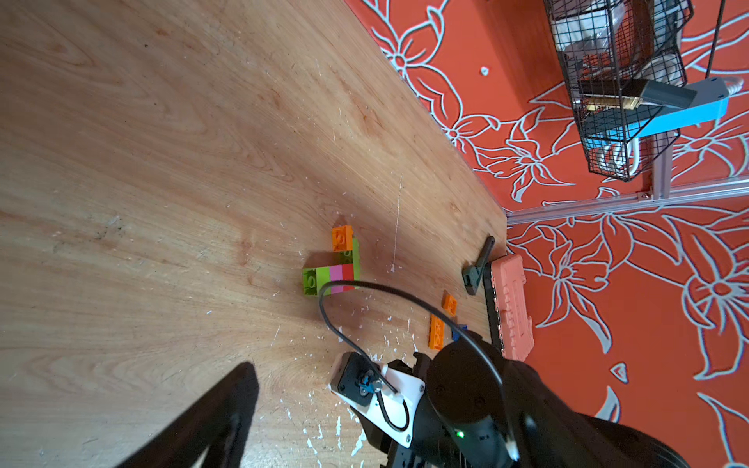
I'd like the distance from the camera to the orange brick at (341, 233). In meters, please.

about 0.362 m

If the gripper were to line up with the orange brick at (341, 233), would it shift left or right?

left

